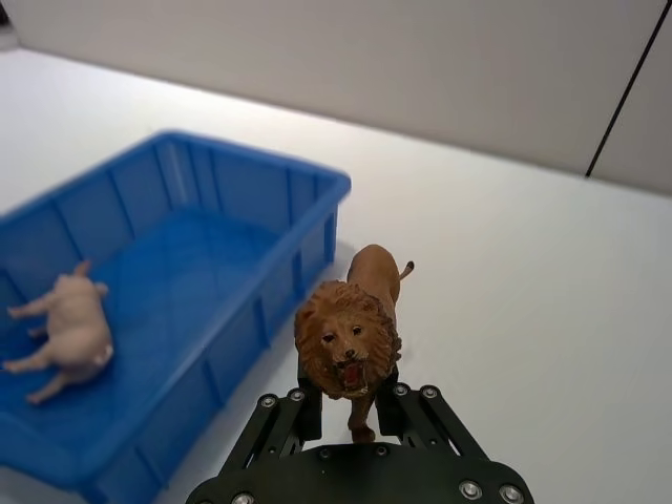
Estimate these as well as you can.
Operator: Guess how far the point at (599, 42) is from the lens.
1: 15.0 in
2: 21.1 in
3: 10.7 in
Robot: 1
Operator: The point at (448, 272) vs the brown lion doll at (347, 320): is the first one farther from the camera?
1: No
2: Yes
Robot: 2
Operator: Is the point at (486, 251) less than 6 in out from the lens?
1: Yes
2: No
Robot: 2
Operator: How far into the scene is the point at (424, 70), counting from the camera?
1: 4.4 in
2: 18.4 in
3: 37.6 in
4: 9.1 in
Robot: 2
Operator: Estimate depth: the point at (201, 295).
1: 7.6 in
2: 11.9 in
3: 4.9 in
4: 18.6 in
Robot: 2
